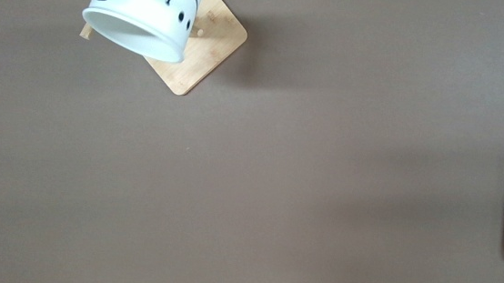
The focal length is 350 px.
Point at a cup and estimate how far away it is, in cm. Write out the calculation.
Position in the image: (147, 19)
Opposite edges: (85, 9), (196, 9)
Size in pixels = 196 - 85 = 111 px
Actual size ≈ 9.7 cm
Distance from the camera = focal length * actual size / size in pixels = 350 * 9.7 / 111 = 30.6 cm
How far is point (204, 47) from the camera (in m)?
0.582
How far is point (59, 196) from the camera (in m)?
0.655
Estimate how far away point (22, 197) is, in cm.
66.0
